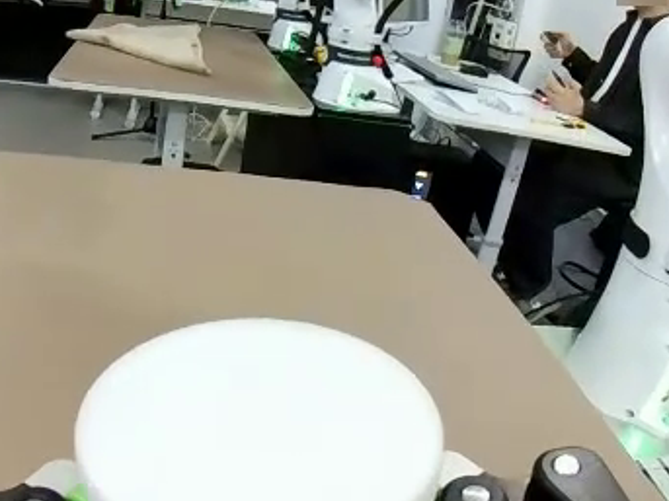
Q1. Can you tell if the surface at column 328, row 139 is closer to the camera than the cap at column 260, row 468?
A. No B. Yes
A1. A

